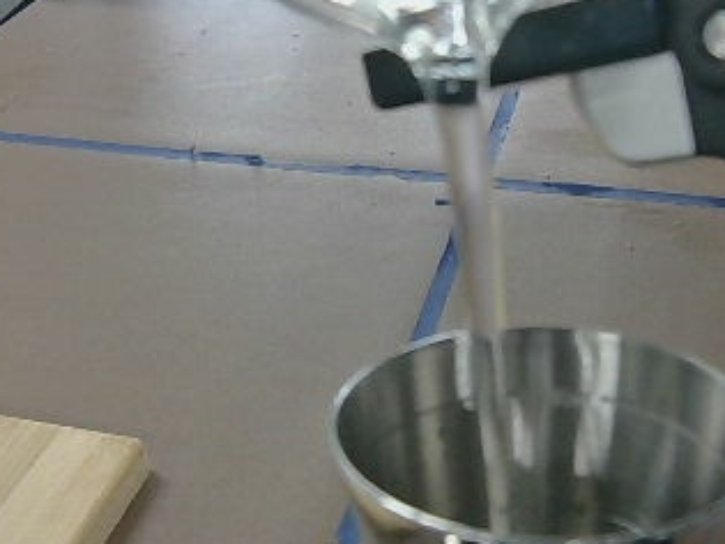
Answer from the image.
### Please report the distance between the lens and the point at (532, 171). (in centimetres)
60.8 cm.

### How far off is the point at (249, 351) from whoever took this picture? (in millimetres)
496 mm.

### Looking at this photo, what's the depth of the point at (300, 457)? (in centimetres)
44.0 cm.

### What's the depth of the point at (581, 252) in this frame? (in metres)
0.539 m.

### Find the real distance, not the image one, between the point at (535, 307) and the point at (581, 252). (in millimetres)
52 mm.

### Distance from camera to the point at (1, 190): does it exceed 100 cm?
No.

